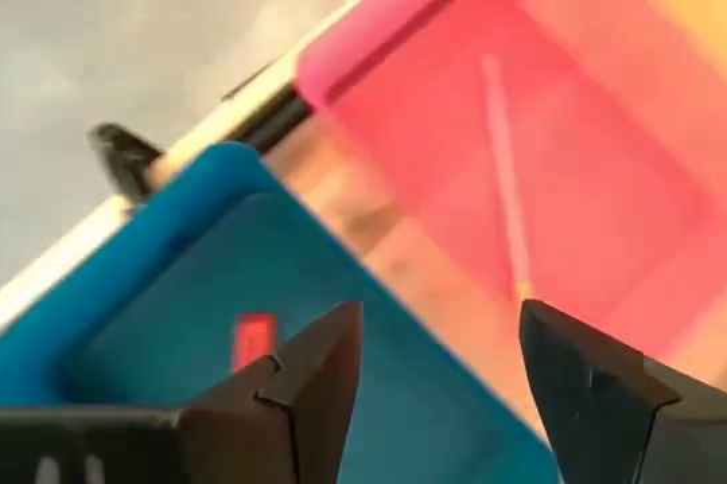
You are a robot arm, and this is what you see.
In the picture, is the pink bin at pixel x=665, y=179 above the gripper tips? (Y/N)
Y
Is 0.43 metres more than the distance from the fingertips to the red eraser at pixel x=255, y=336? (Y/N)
Y
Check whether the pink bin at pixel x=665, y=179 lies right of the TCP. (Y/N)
Y
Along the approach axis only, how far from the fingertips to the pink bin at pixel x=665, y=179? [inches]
8.3
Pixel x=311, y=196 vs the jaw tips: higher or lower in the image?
higher
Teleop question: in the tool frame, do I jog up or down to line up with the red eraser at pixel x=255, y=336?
down
